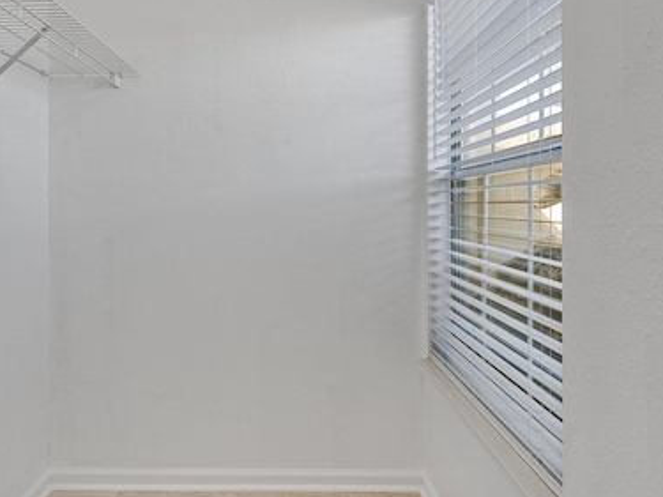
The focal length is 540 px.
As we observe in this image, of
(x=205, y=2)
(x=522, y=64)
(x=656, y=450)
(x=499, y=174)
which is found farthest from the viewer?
(x=205, y=2)

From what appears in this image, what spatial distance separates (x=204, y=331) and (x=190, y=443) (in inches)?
17.6

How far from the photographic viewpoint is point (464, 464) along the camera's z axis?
170 centimetres

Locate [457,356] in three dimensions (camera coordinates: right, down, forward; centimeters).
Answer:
(42, 36, 189)

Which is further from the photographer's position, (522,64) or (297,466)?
(297,466)

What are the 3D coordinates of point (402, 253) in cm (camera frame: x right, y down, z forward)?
(28, 2, 217)

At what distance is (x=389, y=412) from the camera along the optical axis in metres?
2.21

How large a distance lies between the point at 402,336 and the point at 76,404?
1321mm

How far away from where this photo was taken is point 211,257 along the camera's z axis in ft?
7.05

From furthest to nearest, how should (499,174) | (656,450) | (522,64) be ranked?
(499,174), (522,64), (656,450)

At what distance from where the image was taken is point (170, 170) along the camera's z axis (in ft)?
6.94

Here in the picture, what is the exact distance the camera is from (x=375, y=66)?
211cm

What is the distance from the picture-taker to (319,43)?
6.86ft

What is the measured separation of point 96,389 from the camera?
2.16 meters

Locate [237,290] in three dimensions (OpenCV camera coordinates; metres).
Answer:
(-0.38, 0.16, 2.16)

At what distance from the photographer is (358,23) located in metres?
2.09

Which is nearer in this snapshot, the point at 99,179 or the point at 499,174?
the point at 499,174

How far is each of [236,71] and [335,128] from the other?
452mm

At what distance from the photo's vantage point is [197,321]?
7.08ft

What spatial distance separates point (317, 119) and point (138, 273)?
36.9 inches

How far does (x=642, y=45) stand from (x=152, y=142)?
1.77m

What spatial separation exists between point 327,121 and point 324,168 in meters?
0.19

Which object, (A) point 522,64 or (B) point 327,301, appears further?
(B) point 327,301
